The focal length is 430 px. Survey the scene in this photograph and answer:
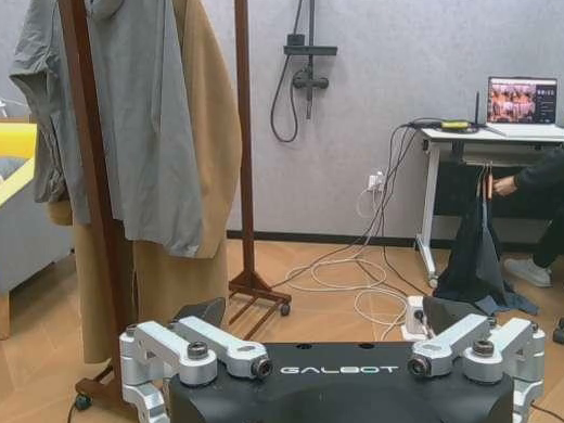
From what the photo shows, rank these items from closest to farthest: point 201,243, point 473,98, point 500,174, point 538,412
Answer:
point 201,243, point 538,412, point 500,174, point 473,98

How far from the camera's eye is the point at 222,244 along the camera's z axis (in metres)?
1.089

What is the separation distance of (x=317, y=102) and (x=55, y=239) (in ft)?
4.751

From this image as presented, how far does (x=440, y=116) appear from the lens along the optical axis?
7.484ft

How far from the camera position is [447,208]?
2.235 metres

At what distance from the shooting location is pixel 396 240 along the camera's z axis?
2525 mm

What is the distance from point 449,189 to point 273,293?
1.090 meters

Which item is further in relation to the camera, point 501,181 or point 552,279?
point 552,279

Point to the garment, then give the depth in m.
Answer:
[477,260], 1.739 m

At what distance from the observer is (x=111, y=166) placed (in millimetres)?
1039

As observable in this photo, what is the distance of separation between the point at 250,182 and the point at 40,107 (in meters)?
0.807

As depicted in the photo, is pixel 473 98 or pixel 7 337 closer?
pixel 7 337

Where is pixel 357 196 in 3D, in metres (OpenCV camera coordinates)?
(0.443, -0.086, 2.478)

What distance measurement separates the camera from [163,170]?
3.027 ft

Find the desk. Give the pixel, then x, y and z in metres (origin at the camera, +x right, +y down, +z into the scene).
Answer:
(494, 138), at (0.924, -0.319, 1.802)

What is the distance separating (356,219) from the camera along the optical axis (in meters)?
2.520

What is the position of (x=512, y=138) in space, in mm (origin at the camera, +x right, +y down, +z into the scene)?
(1006, -319, 1799)

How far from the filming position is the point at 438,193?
221.8 cm

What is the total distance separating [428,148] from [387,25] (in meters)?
0.684
